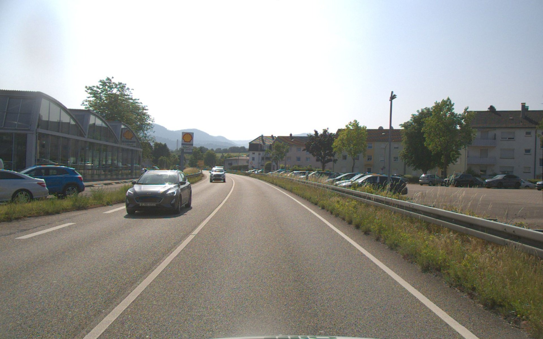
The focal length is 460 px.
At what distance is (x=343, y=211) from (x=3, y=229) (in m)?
9.74

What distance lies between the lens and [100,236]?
1080 centimetres

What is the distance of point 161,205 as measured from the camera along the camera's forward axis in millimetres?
16144

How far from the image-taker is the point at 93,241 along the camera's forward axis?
395 inches

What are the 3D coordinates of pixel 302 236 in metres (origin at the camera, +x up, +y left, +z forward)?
(-1.57, -0.63, 10.82)

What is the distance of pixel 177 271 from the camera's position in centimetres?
704

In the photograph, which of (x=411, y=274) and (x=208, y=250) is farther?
(x=208, y=250)

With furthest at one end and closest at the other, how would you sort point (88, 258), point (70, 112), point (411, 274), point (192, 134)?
point (192, 134) > point (70, 112) > point (88, 258) > point (411, 274)

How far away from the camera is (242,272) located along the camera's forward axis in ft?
22.6

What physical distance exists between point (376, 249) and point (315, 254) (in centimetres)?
137

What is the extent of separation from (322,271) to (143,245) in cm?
425

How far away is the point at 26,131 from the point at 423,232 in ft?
110

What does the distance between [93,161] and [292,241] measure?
1629 inches

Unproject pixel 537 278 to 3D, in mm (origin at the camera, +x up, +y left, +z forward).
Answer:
(-1131, -2759, 4821)

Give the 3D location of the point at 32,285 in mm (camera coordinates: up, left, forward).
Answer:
(-1538, 3308, 6209)

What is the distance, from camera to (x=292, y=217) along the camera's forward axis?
49.5 feet

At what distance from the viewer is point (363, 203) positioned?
594 inches

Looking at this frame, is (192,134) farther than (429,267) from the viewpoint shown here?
Yes

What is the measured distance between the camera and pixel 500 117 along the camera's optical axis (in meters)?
75.9

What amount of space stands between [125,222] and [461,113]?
195ft

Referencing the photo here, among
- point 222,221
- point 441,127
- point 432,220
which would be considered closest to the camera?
point 432,220

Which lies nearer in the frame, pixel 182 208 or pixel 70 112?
pixel 182 208

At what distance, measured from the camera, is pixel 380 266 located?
741cm
